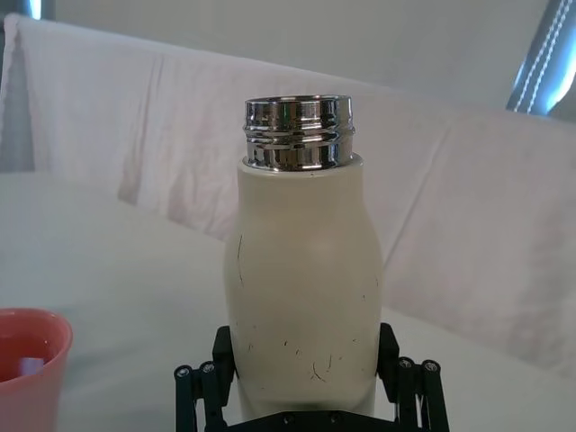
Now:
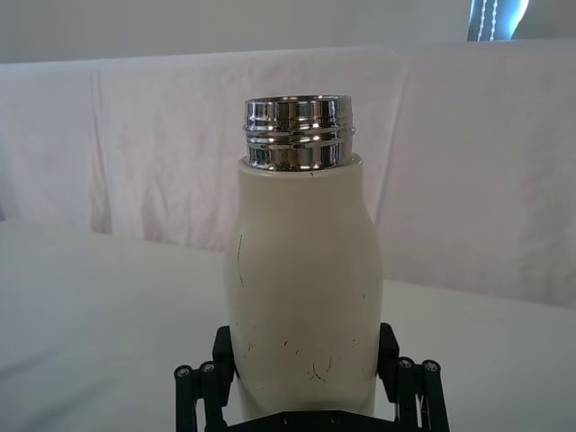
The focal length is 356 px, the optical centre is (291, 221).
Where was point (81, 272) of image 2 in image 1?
[109, 237]
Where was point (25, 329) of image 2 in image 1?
[60, 279]
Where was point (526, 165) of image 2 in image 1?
[538, 233]
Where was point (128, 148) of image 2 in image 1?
[172, 131]
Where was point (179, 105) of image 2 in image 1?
[231, 104]
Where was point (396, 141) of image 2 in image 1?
[425, 185]
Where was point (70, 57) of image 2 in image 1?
[130, 30]
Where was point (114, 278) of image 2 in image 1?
[140, 250]
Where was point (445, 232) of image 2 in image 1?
[450, 277]
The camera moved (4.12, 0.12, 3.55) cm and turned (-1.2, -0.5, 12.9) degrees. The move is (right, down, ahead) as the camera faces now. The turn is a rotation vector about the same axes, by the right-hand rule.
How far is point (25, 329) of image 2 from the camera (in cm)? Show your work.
Same point in image 1: (60, 279)
Lens distortion: small
Corrected for the turn = (60, 279) rotated by (1.2, 0.5, -12.9) degrees = (83, 320)
Disparity in x = 83 - 25 = 58 px
Pixels from centre = 83 - 291 = -208 px
Depth = (focal length * move right - pixels from centre * move ahead) / disparity = (356 * 4.12 - (-208) * 3.55) / 58 = (1466.72 - (-738.4)) / 58 = 2205.12 / 58 = 38.0 cm
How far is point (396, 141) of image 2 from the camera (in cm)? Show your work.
Same point in image 1: (425, 185)
Lens distortion: small
Corrected for the turn = (425, 185) rotated by (1.2, 0.5, -12.9) degrees = (417, 148)
Disparity in x = 417 - 396 = 21 px
Pixels from centre = 417 - 291 = 126 px
Depth = (focal length * move right - pixels from centre * move ahead) / disparity = (356 * 4.12 - 126 * 3.55) / 21 = (1466.72 - 447.3) / 21 = 1019.42 / 21 = 48.5 cm
